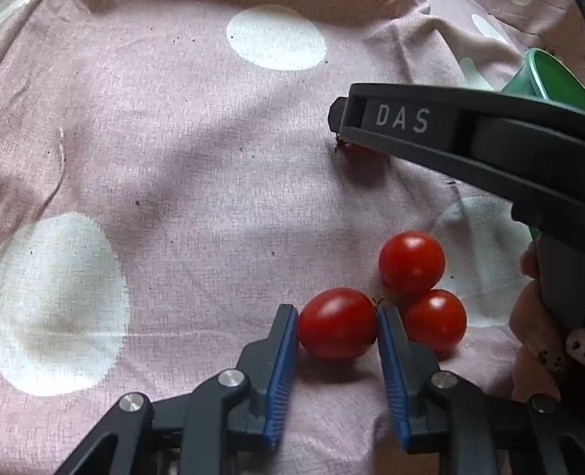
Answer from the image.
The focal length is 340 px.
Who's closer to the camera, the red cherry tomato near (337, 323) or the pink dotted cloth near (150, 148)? The red cherry tomato
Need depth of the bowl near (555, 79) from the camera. Around 7.8 inches
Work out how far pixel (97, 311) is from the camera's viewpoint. Around 4.2 inches
